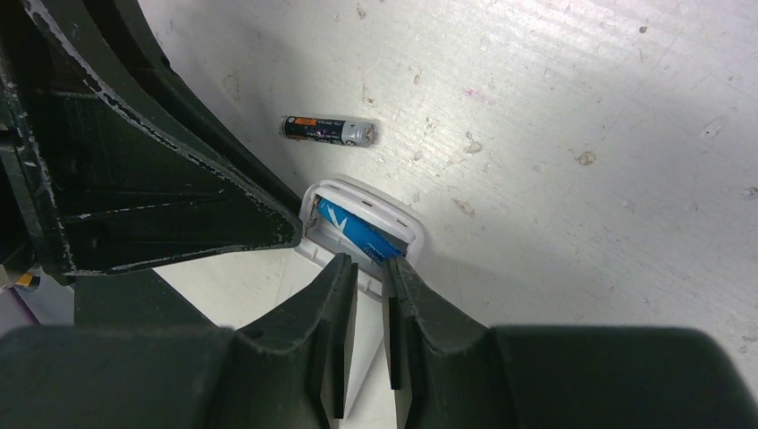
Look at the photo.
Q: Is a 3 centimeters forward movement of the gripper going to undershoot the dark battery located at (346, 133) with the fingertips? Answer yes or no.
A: yes
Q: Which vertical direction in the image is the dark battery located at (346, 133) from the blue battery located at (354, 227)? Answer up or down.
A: up
